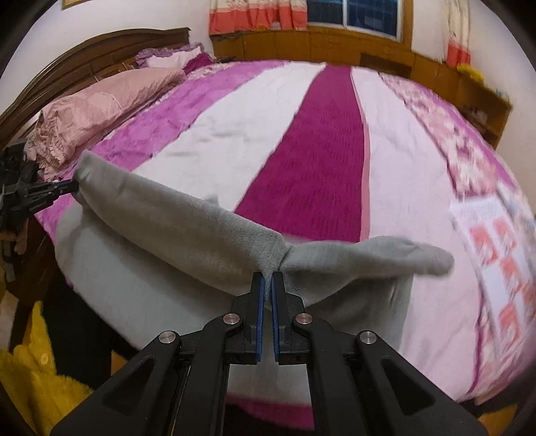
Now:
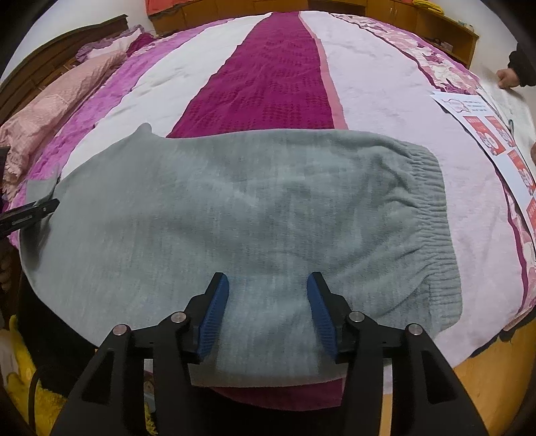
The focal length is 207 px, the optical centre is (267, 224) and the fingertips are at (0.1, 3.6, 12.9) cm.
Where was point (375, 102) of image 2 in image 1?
[399, 221]
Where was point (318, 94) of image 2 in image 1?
[355, 208]
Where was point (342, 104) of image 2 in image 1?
[372, 223]
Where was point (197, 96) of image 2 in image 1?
[257, 178]
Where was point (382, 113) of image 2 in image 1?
[400, 235]
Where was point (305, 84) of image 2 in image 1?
[347, 192]
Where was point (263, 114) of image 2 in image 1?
[311, 224]
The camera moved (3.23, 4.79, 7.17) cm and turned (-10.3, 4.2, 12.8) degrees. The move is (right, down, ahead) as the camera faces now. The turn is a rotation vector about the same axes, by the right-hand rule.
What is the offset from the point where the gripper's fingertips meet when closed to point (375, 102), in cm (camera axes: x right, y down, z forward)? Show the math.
Same point in image 1: (399, 221)
Lens distortion: too large to triangulate
Depth by eye ~ 17.3 cm
Right of the camera ~ 11.6 cm
Down from the camera ~ -13.3 cm
Offset = (right, down, depth) - fingertips = (11.6, -13.3, 17.3) - (0.1, 3.6, 12.9) = (11.5, -16.9, 4.4) cm
Between the fingers? no
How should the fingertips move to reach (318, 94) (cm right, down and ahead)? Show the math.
Same point in image 1: (355, 208)
Lens distortion: too large to triangulate
Depth by eye ~ 18.7 cm
Right of the camera ~ 5.4 cm
Down from the camera ~ -14.1 cm
Offset = (right, down, depth) - fingertips = (5.4, -14.1, 18.7) - (0.1, 3.6, 12.9) = (5.3, -17.7, 5.8) cm
Between the fingers? no
